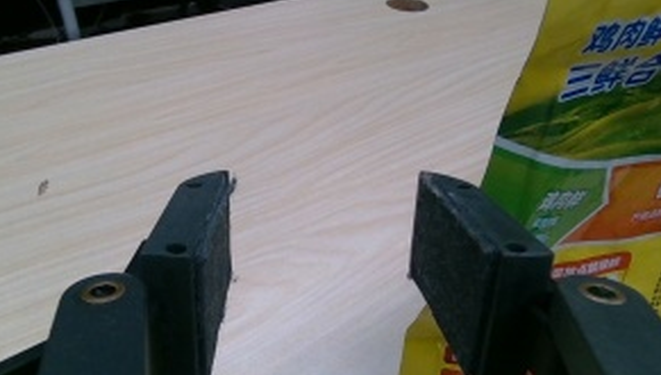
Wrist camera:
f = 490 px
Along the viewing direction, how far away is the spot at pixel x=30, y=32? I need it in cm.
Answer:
About 176.4 centimeters.
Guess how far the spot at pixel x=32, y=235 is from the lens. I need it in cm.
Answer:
About 26.3 centimeters.
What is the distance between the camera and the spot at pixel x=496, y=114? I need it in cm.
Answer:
About 40.8 centimeters.
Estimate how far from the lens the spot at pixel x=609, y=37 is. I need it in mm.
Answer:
About 97 millimeters.
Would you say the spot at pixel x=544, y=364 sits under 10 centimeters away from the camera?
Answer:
Yes.
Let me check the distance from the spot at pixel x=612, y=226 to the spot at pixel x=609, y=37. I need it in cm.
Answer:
About 6.5 centimeters.
